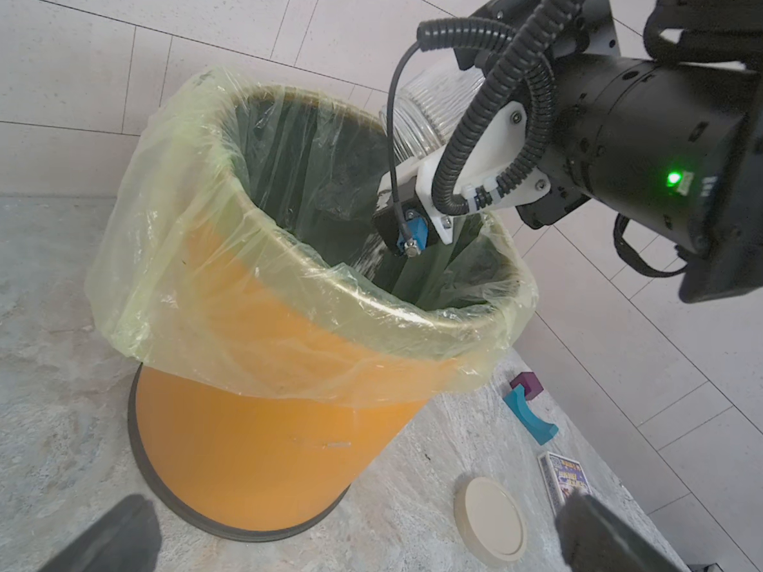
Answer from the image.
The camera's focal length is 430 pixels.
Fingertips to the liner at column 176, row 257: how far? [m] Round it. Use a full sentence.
The distance from the fingertips to the liner at column 176, row 257 is 0.16 metres.

